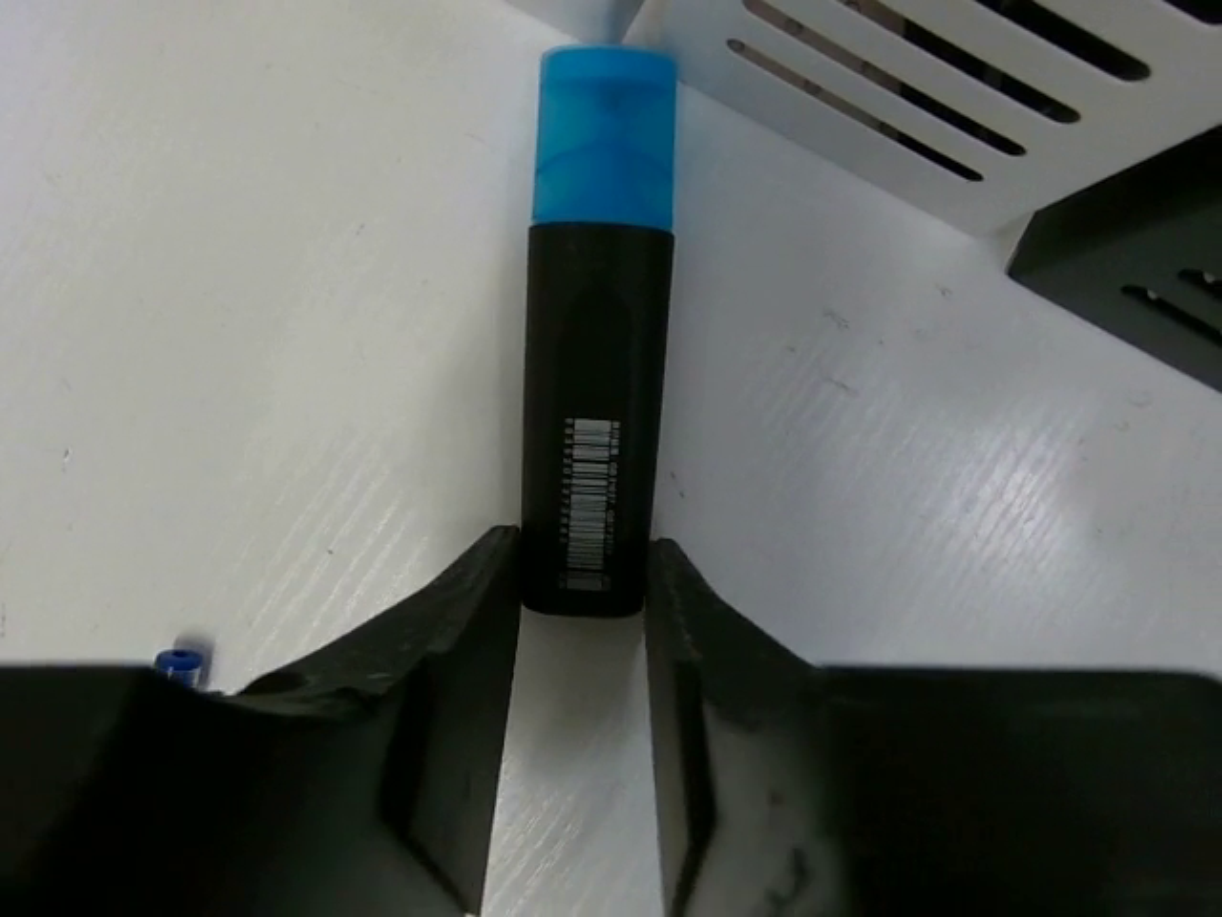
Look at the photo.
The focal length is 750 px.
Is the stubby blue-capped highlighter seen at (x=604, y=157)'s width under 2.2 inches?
yep
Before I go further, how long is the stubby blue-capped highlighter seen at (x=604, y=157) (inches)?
4.0
